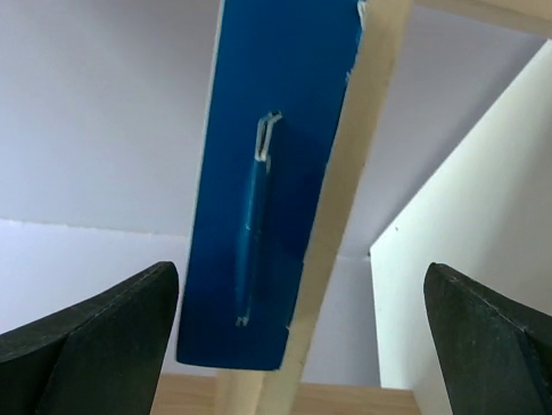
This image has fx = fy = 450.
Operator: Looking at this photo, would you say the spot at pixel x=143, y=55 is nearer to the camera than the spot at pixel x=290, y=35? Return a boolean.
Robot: false
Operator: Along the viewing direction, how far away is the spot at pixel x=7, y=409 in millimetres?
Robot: 68 mm
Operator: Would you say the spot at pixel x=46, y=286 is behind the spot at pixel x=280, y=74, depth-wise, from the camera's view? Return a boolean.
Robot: true
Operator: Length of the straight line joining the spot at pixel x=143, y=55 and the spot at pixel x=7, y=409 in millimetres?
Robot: 377 mm
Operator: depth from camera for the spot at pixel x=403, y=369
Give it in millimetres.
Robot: 505 mm
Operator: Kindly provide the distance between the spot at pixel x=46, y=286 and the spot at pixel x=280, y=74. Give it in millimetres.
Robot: 574 mm
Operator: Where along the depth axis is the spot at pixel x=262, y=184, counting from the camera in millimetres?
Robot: 117 mm
